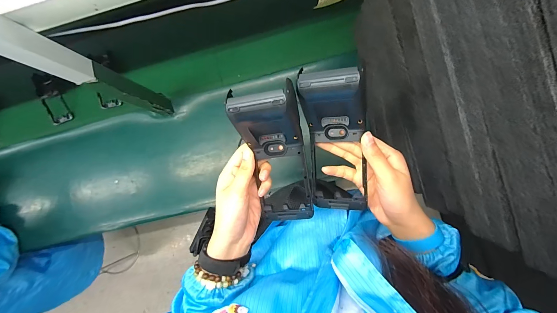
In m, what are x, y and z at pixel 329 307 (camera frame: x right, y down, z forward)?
(0.050, 0.149, 0.254)

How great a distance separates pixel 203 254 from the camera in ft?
1.10

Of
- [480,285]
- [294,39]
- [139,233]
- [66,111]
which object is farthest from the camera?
[139,233]

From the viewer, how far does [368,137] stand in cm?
31.0

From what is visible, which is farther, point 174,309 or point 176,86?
point 176,86

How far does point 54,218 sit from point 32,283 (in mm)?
319

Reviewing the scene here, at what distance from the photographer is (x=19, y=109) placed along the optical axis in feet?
3.13

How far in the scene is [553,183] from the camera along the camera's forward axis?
8.87 inches

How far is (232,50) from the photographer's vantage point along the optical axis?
2.608 feet

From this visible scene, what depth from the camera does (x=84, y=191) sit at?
894 mm

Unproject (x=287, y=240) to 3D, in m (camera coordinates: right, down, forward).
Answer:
(0.014, 0.132, 0.405)

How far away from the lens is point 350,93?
0.28m

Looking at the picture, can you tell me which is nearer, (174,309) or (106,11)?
(174,309)

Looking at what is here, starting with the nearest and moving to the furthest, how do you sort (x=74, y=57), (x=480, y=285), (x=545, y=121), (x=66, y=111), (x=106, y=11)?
(x=545, y=121), (x=480, y=285), (x=106, y=11), (x=74, y=57), (x=66, y=111)

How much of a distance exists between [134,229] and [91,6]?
1516mm

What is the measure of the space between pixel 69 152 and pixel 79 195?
0.503 ft

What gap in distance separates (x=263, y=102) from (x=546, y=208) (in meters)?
0.28

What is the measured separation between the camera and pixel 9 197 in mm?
911

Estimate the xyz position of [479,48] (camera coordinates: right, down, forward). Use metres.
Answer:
(0.207, -0.111, 0.265)

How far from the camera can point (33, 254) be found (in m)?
0.97

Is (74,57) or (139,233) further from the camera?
(139,233)

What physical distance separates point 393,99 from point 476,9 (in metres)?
0.28

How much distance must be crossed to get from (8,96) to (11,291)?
2.322 ft
